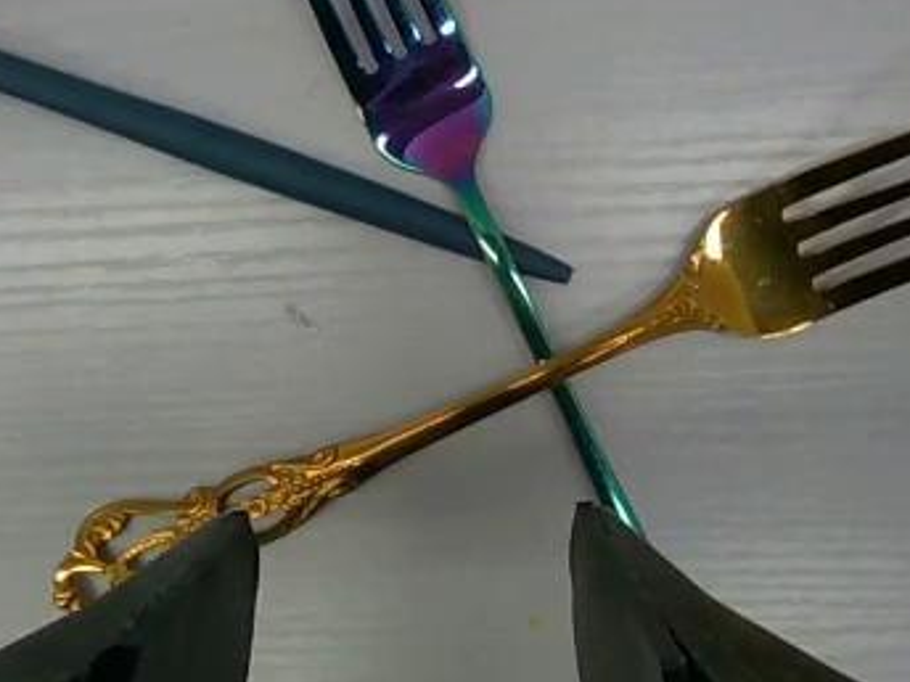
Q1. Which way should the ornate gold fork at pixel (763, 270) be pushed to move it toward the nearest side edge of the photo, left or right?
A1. Right

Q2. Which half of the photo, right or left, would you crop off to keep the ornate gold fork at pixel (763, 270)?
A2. Left

